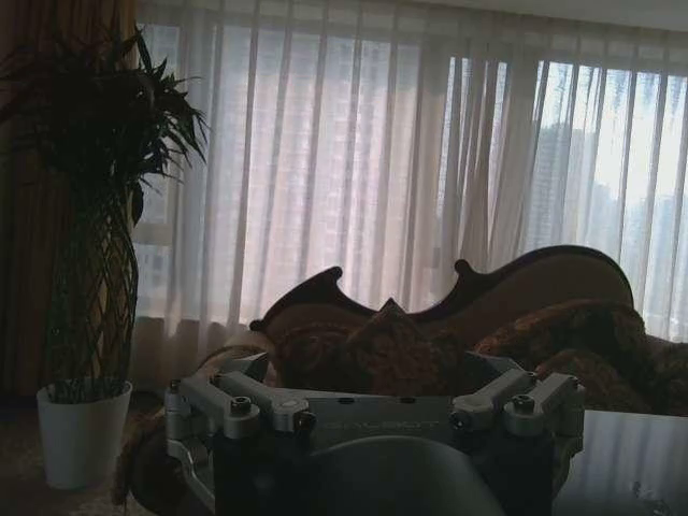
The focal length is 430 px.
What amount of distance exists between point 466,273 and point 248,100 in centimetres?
151.9

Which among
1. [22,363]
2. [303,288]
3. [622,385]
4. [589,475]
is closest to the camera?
[589,475]

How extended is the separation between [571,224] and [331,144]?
1500mm

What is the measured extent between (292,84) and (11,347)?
6.746 ft

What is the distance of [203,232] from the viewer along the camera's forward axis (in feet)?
7.857

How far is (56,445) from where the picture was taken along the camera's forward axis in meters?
1.563

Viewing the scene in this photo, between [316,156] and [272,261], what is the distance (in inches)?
25.55

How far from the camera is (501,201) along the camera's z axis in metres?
2.484

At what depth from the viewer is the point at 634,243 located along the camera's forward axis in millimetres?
2532

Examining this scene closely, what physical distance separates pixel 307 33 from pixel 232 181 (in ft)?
3.039

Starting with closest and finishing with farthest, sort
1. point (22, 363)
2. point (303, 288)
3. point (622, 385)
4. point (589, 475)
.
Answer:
point (589, 475) < point (622, 385) < point (303, 288) < point (22, 363)

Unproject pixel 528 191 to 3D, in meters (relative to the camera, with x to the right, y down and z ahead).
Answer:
(1.077, -0.425, 2.498)

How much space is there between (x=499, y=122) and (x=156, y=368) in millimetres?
2458

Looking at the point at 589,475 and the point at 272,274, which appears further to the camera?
the point at 272,274

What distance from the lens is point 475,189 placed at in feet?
8.039

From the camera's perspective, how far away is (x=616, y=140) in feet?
8.216

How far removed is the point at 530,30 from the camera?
8.021ft

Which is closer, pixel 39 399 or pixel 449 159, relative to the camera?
pixel 39 399

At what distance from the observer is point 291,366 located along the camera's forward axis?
1523 millimetres

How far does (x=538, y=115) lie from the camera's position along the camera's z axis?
2.476 m

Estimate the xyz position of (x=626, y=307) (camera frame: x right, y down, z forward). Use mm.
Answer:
(1092, 174, 1640)

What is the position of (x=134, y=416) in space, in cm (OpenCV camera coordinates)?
(-109.1, 79.0, 216.4)

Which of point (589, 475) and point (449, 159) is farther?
point (449, 159)
